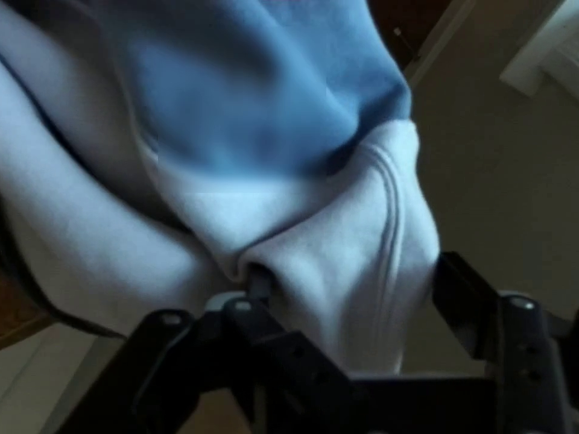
How long would a straight line from the surface at column 490, row 115 to the jersey at column 224, row 139 be, in millimetres?
Answer: 540
How far into the scene is the surface at column 292, row 65, counting from the camera, in millimetres?
Answer: 152
What's the distance from my viewpoint to the jersey at column 224, row 139, in millimetres?
Answer: 158
What's the z-distance of the surface at column 490, row 115 from the camera, in millimetres?
Answer: 601
Estimate depth: the surface at column 271, row 125. [millimetres]
Answer: 159
